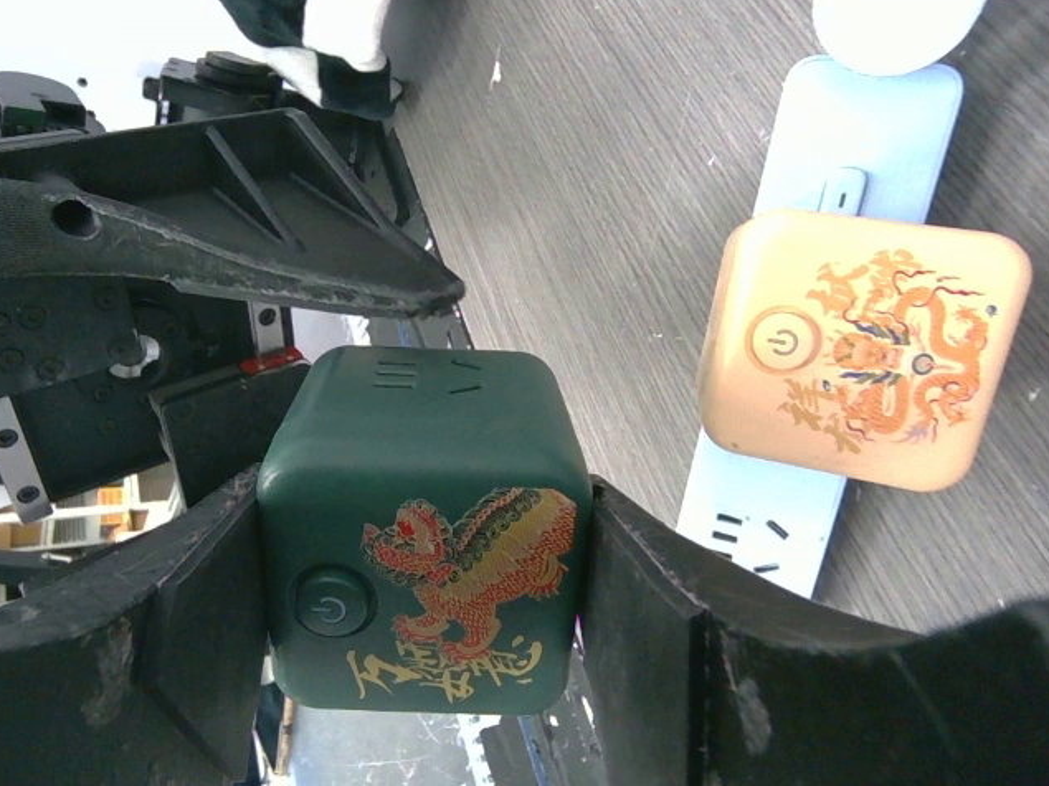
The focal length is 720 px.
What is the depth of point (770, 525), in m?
0.223
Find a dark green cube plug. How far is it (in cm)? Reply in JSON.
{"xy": [422, 520], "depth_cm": 11.4}
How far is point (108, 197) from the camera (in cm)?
16.3
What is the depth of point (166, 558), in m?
0.095
